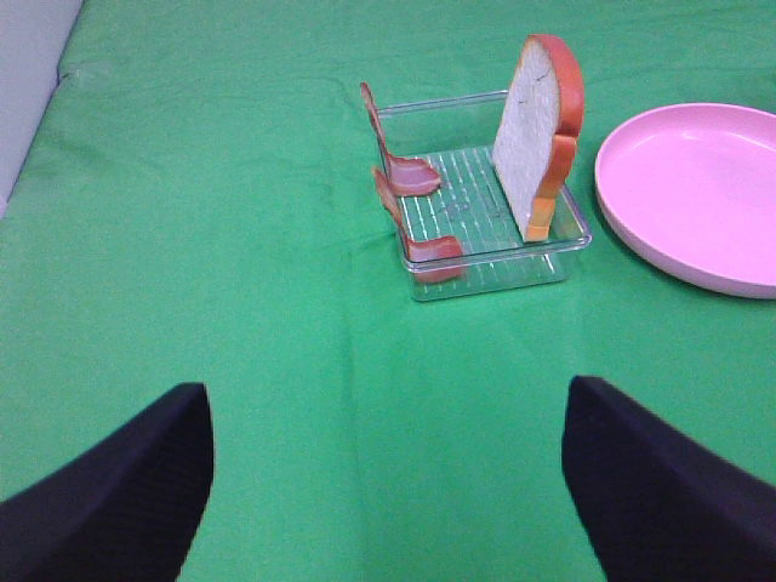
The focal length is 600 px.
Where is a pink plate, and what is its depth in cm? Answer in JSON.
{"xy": [685, 172], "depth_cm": 51.7}
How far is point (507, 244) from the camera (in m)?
0.477
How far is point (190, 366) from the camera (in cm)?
41.7
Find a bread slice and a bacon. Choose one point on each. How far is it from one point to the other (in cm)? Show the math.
Bread slice: at (535, 148), depth ≈ 42.0 cm
Bacon: at (414, 176), depth ≈ 52.9 cm
Gap across the image ≈ 8.0 cm
Depth gap = 52.9 - 42.0 = 10.9 cm
Straight-line distance = √(gap across the image² + depth gap²) = √(8.0² + 10.9²) = 13.5 cm
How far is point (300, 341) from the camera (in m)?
0.426
